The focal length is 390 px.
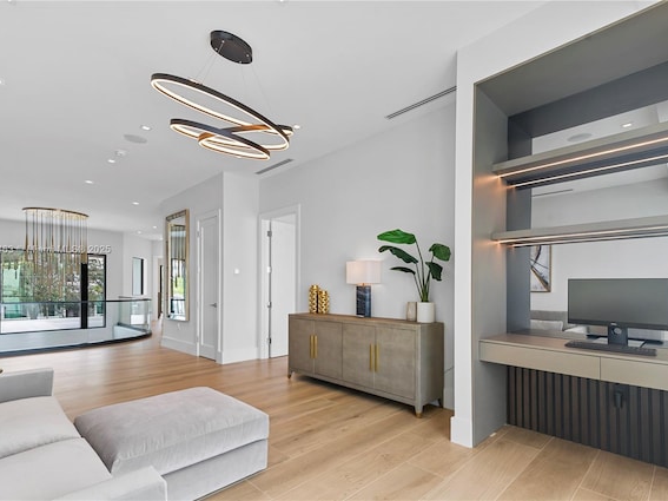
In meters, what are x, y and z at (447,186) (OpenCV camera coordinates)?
(1.15, -0.64, 3.90)

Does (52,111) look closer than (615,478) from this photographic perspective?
No

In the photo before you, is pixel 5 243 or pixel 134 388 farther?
pixel 5 243

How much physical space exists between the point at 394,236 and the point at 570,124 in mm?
1772

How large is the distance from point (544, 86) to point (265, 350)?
5241mm

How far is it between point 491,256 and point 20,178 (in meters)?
7.56

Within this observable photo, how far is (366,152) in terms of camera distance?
15.8 ft

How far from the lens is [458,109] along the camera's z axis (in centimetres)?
308

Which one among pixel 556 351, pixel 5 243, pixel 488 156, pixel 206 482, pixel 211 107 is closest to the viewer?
pixel 206 482

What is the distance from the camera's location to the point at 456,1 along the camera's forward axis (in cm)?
256

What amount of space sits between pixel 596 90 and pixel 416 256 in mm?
2102

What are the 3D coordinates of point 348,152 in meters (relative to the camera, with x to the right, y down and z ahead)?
(0.19, -1.28, 5.06)

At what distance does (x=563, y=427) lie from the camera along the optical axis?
119 inches

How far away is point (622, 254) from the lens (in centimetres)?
298

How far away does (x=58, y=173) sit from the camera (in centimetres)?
635

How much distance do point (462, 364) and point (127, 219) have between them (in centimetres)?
1041

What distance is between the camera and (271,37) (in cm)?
287

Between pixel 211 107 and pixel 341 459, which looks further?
pixel 211 107

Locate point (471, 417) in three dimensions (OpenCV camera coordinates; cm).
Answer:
(104, 126, 289)

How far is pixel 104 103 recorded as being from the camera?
3.88 metres

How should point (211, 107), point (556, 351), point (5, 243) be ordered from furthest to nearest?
point (5, 243) > point (211, 107) > point (556, 351)

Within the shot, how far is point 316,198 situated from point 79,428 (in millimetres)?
3895

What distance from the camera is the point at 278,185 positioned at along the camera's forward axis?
245 inches
